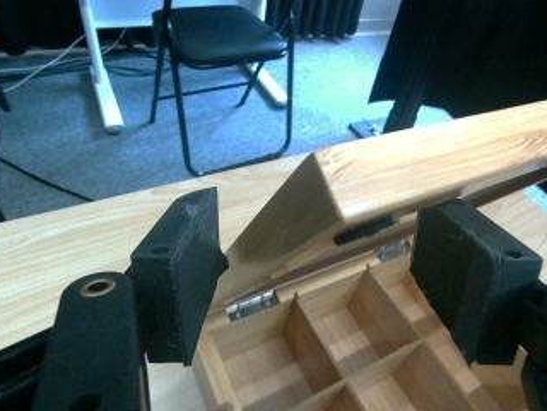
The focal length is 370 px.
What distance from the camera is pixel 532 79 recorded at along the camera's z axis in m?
1.115

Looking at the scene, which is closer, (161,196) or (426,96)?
(161,196)

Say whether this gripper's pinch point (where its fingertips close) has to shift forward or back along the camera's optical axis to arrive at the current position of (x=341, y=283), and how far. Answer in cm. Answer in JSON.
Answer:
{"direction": "forward", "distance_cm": 18.9}

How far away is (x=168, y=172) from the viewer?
1.308 metres

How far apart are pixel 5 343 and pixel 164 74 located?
1656mm

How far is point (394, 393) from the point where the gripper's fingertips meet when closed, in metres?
0.250

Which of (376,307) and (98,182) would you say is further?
(98,182)

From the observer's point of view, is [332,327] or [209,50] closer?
[332,327]

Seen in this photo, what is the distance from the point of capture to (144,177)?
1.282 m

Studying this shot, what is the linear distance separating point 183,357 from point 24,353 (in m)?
0.028

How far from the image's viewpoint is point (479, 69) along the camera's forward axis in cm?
130.7

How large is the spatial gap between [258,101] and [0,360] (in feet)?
5.592

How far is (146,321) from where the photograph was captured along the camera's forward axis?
7.4 cm

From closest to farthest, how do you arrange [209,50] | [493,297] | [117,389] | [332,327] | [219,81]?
[117,389]
[493,297]
[332,327]
[209,50]
[219,81]

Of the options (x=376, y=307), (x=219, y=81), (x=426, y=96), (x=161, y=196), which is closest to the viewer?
(x=376, y=307)

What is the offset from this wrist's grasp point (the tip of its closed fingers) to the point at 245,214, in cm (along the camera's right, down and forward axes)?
(-4.5, 0.3, 31.7)

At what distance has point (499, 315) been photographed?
0.236ft

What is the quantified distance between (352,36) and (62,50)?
1.704 meters

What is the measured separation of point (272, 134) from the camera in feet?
5.035

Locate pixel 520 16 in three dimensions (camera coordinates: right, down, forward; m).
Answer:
(0.768, -0.587, 1.122)

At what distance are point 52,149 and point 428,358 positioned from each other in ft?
4.641

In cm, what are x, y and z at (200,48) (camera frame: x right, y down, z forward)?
(-20.8, -44.9, 107.0)

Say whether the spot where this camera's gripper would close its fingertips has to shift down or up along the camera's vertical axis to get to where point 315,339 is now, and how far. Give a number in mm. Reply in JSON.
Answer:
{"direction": "down", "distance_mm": 88}

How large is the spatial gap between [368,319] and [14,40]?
1.908 m

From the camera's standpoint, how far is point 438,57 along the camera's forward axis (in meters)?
1.334

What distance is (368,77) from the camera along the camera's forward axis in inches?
80.92

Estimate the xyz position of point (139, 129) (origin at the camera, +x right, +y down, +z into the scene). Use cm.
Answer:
(-51.9, -29.5, 145.2)
